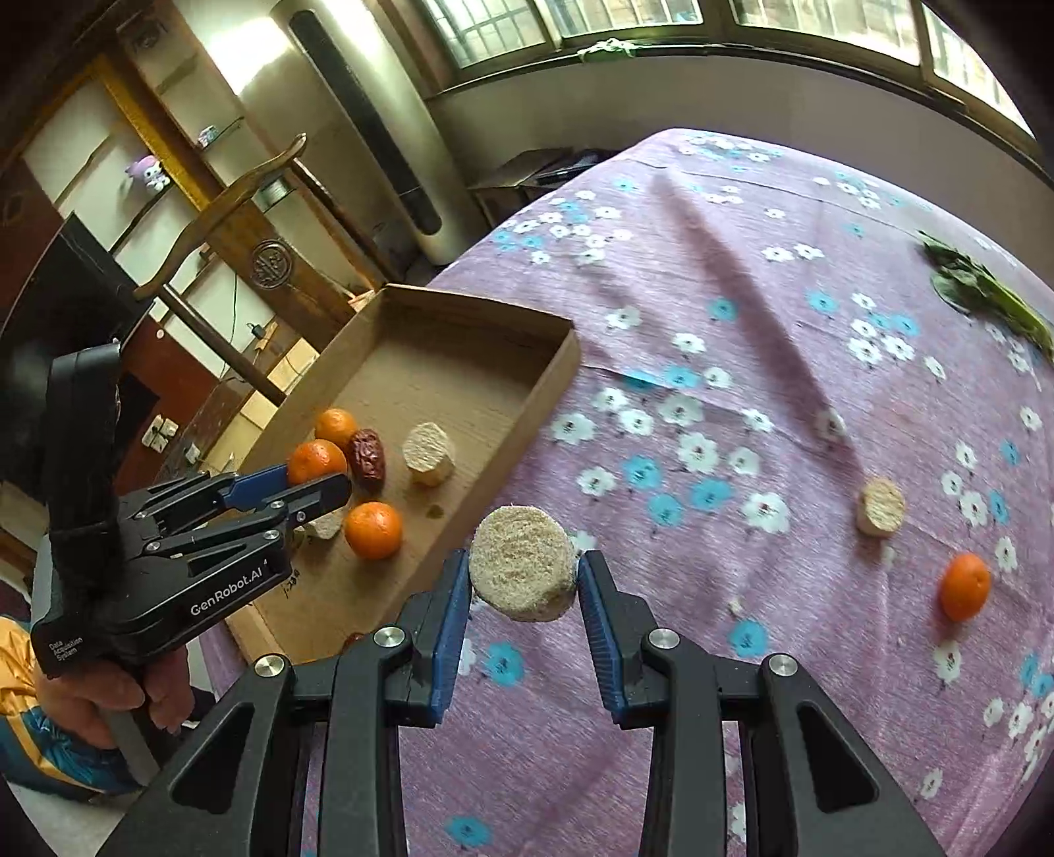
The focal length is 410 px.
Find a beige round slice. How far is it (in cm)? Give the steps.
Pixel: (524, 571)
Endpoints: (521, 621), (526, 505)
Apparent size = √((526 − 521)² + (621 − 505)²) = 116 px
Actual size ≈ 3.4 cm
Depth = focal length × actual size ÷ apparent size = 410 × 3.4 ÷ 116 = 12.0 cm
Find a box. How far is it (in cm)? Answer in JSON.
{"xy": [462, 310], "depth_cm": 30.6}
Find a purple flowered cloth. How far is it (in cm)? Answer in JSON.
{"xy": [758, 330], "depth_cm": 22.8}
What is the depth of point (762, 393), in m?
0.216
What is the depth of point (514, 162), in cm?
130.8
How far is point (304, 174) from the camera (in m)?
0.582
